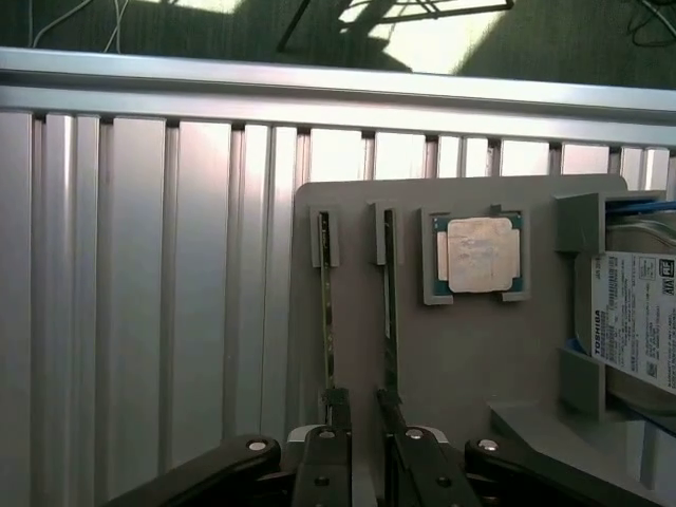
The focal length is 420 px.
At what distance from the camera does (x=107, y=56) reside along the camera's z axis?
0.25 metres

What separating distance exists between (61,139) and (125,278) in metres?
0.09

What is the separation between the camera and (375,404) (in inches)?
10.03

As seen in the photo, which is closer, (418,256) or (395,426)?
(395,426)

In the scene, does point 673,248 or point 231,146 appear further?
point 231,146

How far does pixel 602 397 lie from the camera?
22.5 cm

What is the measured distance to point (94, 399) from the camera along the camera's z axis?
256mm

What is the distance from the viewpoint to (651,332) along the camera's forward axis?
19.4cm

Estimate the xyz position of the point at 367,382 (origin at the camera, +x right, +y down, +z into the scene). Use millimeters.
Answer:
(18, 76, 254)

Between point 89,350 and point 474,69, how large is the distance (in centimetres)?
113.1

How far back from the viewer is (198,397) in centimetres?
25.8

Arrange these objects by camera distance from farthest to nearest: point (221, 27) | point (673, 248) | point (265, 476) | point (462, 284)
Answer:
point (221, 27), point (462, 284), point (673, 248), point (265, 476)

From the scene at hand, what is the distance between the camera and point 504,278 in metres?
0.24

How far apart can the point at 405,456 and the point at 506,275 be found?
0.18 m

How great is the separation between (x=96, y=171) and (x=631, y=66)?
1368 millimetres

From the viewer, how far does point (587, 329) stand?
241mm

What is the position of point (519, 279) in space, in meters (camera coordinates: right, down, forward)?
(0.108, 0.012, 0.246)

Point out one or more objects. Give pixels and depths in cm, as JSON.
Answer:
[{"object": "ram", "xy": [389, 306], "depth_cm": 24.0}, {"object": "grey holder", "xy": [465, 360], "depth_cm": 25.8}]
